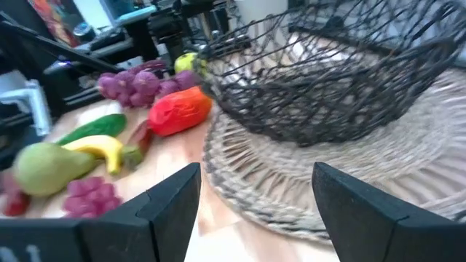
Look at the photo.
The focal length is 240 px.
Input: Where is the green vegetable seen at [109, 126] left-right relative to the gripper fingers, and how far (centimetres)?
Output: 25.9 left
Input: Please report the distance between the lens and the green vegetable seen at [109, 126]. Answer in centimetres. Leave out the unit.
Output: 46.6
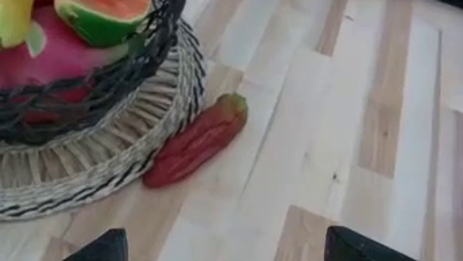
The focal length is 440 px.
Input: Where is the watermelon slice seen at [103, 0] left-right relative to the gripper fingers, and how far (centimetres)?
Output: 7.5 left
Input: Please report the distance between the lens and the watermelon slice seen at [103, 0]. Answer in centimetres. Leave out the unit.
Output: 33.7
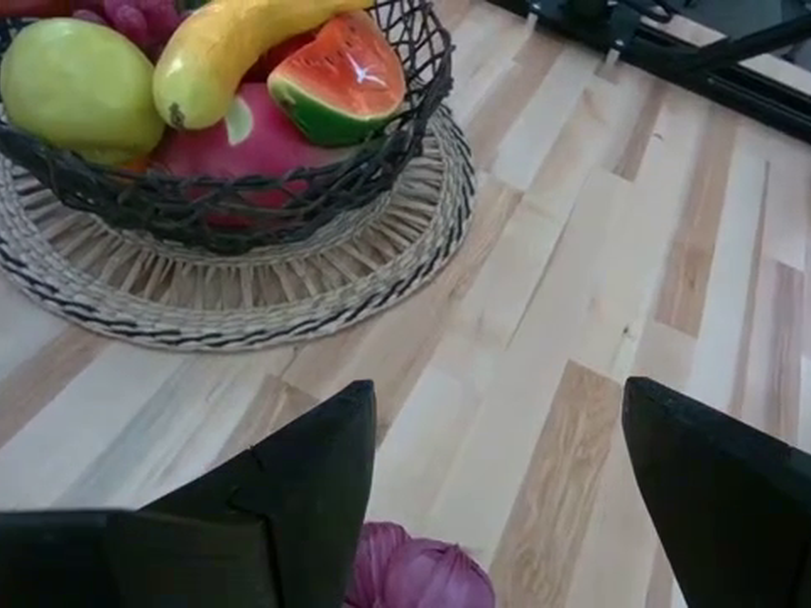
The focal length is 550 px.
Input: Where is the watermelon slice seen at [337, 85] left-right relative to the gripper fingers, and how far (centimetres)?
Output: 7.8 left
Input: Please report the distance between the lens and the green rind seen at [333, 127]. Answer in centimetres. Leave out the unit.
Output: 32.3
